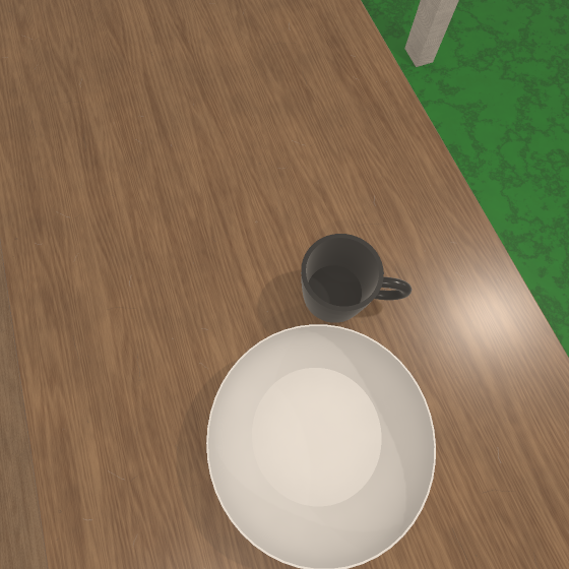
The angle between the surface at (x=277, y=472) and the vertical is 90 deg.
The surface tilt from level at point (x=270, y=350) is 59 deg.
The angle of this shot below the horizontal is 72 deg.
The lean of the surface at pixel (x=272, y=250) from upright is 90 deg.
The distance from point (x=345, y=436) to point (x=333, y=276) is 16cm.
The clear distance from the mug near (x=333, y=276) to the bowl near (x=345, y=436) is 1cm.
